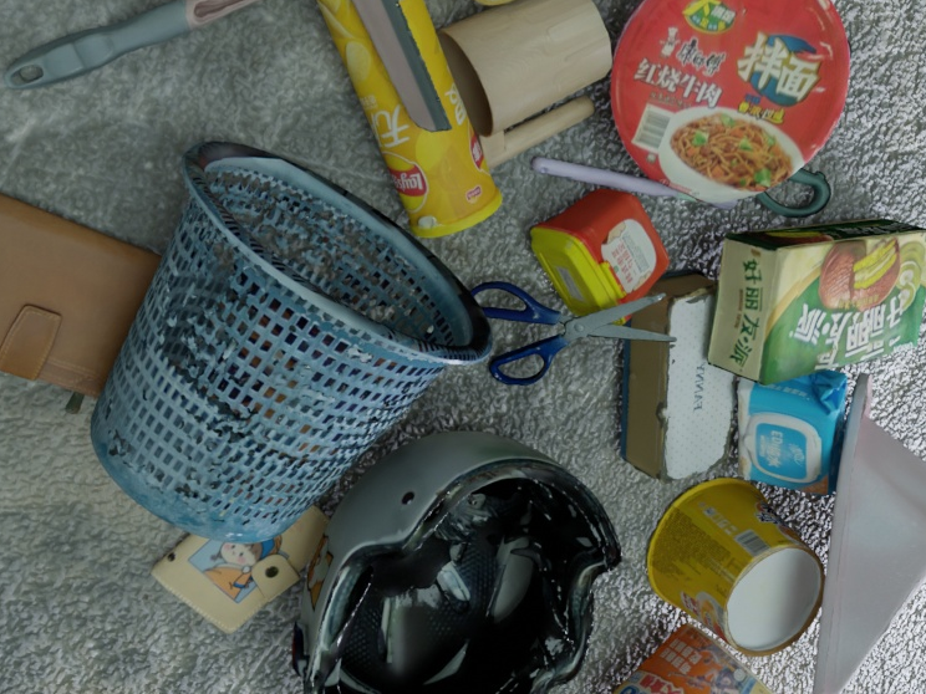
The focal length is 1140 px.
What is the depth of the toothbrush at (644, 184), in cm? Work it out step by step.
Edge pixels: (532, 163), (733, 205)
Actual size across the view ≈ 16.8 cm
Apparent size = √((733 − 532)² + (205 − 163)²) = 205 px
Distance = focal length × actual size ÷ apparent size = 1140 × 16.8 ÷ 205 = 93.4 cm
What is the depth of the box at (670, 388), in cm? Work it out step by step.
Edge pixels: (682, 272), (675, 479)
Actual size across the view ≈ 17.6 cm
Apparent size = √((682 − 675)² + (479 − 272)²) = 207 px
Distance = focal length × actual size ÷ apparent size = 1140 × 17.6 ÷ 207 = 96.9 cm
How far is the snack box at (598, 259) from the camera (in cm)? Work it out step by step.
Edge pixels: (549, 281), (652, 224)
Actual size across the view ≈ 9.2 cm
Apparent size = √((652 − 549)² + (281 − 224)²) = 118 px
Distance = focal length × actual size ÷ apparent size = 1140 × 9.2 ÷ 118 = 88.9 cm
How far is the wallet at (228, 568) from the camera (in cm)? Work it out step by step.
Edge pixels: (190, 607), (317, 506)
Actual size across the view ≈ 12.2 cm
Apparent size = √((317 − 190)² + (607 − 506)²) = 162 px
Distance = focal length × actual size ÷ apparent size = 1140 × 12.2 ÷ 162 = 85.9 cm
